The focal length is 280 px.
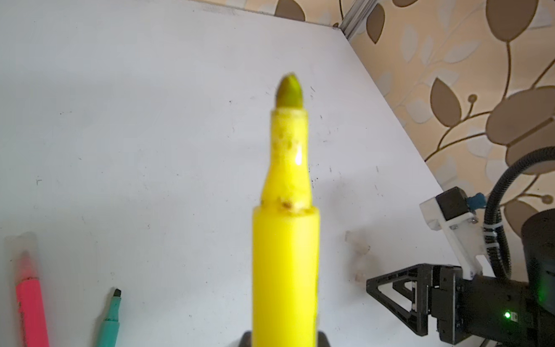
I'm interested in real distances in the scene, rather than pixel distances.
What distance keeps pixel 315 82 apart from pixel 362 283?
37.8 centimetres

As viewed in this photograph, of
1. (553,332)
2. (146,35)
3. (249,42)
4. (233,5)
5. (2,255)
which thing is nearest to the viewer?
(553,332)

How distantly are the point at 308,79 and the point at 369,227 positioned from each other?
11.85 inches

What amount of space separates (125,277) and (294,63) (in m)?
0.474

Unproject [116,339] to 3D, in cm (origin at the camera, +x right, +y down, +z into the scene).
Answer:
(-13.7, 13.3, 23.7)

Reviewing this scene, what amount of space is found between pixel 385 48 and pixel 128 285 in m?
0.757

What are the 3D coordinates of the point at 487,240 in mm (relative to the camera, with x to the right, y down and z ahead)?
(208, 63, 271)

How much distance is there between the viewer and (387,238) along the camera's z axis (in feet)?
1.478

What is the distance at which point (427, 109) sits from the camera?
2.222ft

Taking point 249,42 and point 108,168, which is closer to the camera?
point 108,168

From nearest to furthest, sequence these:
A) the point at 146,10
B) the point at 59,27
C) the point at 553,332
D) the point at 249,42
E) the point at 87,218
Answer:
the point at 553,332 → the point at 87,218 → the point at 59,27 → the point at 146,10 → the point at 249,42

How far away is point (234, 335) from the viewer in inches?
11.17

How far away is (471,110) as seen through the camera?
0.603 m

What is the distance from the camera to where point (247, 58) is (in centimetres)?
52.3

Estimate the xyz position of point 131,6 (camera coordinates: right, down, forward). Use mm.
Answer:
(-227, -243, 459)

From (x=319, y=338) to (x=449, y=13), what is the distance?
74.3cm

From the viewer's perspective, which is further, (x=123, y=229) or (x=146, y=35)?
(x=146, y=35)

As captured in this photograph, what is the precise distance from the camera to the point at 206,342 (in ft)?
0.887

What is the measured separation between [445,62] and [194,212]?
2.052 feet

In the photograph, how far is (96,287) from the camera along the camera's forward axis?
0.837ft

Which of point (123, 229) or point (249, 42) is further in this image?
point (249, 42)

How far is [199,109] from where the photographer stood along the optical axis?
0.414 m

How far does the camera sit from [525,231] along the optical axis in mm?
210
